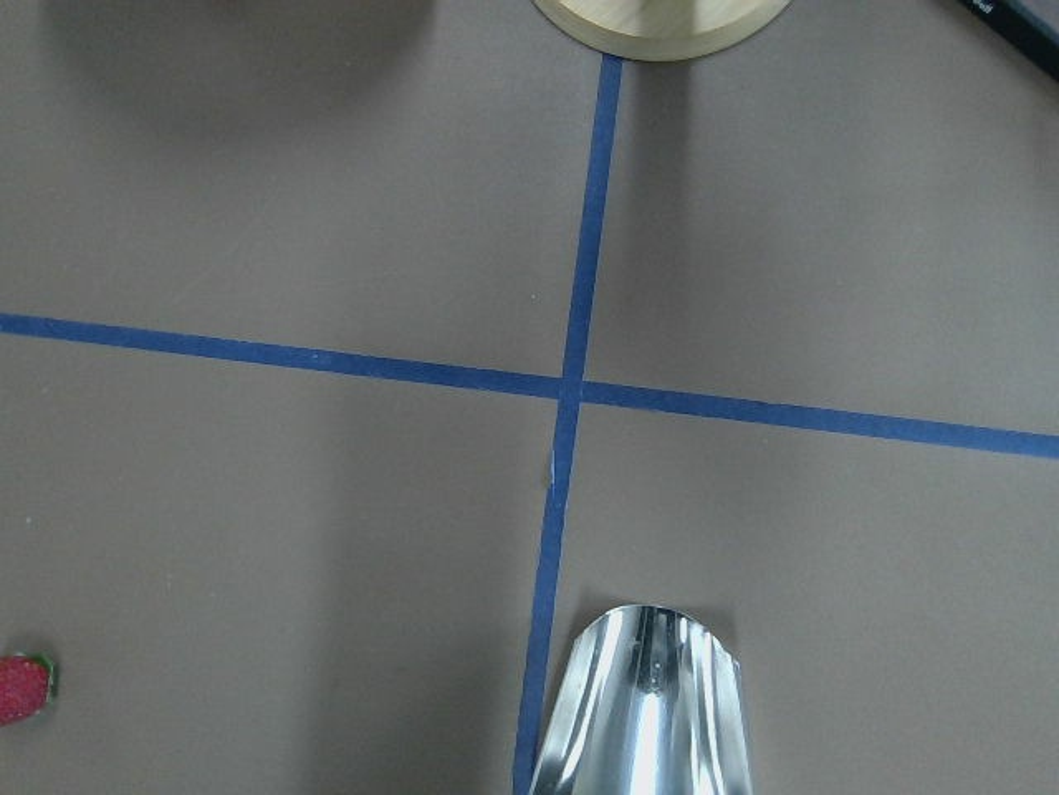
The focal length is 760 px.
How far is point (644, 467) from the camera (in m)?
0.351
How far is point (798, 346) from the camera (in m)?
0.347
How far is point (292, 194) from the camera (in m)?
0.370
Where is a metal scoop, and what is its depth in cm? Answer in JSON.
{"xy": [654, 704], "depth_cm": 33.2}
